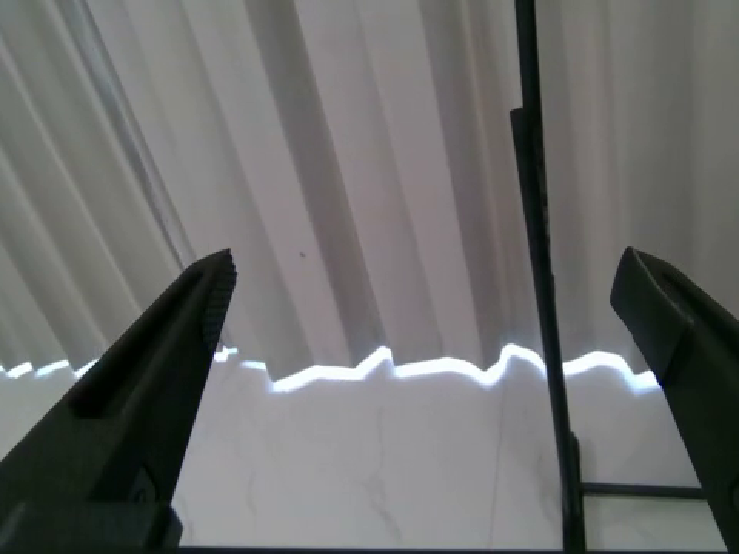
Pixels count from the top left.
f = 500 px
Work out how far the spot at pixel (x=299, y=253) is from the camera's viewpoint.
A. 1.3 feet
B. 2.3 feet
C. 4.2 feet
C
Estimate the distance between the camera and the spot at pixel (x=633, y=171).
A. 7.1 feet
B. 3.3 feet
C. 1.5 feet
B
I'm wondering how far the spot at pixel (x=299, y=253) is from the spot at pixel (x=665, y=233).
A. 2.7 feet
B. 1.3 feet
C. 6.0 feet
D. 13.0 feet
A
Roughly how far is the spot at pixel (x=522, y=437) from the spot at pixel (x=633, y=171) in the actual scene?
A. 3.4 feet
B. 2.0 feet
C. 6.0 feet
B
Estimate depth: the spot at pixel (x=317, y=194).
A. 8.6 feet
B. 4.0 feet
B
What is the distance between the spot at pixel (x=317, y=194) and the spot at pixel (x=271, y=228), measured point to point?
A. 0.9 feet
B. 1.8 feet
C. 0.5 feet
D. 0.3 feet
C
